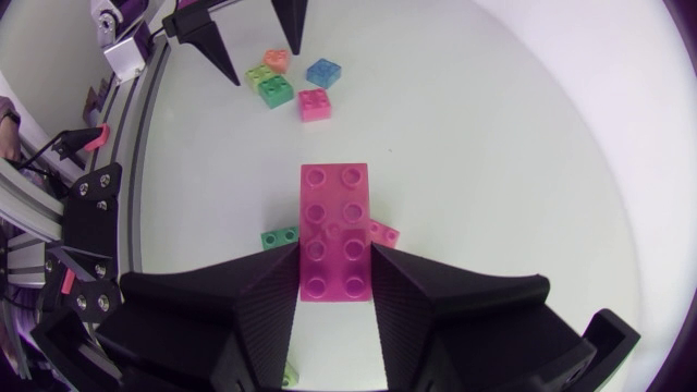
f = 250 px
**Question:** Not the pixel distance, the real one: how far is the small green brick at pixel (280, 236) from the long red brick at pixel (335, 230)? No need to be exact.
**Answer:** around 10 centimetres

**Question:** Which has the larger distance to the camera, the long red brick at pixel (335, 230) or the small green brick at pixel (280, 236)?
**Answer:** the small green brick

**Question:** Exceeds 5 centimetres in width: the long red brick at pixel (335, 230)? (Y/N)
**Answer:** N

